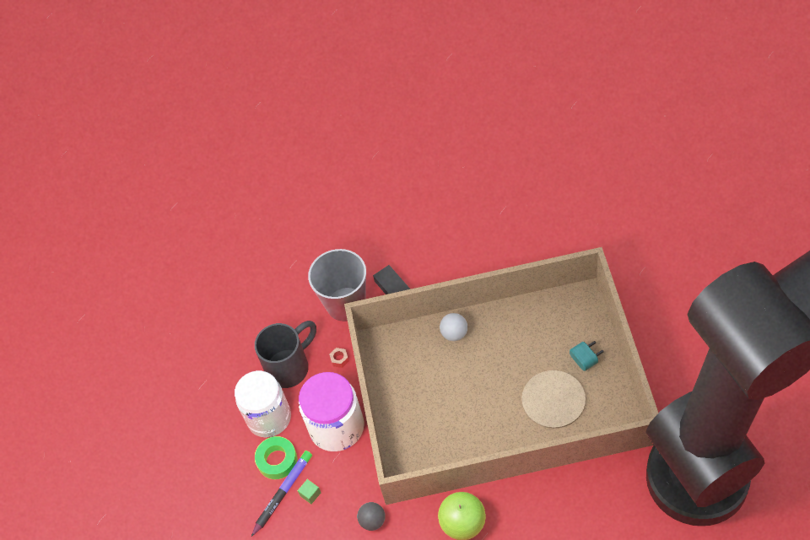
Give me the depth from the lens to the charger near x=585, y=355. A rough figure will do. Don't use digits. One hundred eighty-two centimetres.
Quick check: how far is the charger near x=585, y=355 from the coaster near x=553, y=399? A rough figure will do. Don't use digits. Eight centimetres.
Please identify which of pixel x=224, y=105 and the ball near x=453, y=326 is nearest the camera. The ball near x=453, y=326.
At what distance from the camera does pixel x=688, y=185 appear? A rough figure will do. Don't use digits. One hundred ninety-nine centimetres.
